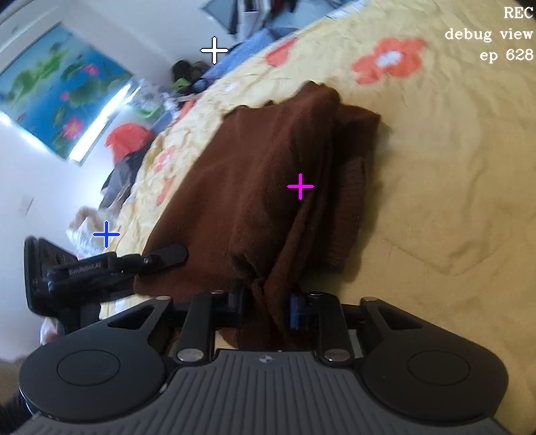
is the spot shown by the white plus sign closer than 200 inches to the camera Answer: Yes.
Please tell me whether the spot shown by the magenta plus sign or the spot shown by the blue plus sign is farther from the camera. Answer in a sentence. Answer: For the spot shown by the magenta plus sign versus the spot shown by the blue plus sign, the deeper object is the spot shown by the blue plus sign.
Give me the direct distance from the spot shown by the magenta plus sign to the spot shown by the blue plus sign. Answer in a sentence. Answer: Between the spot shown by the magenta plus sign and the spot shown by the blue plus sign, the distance is 32.0 inches.
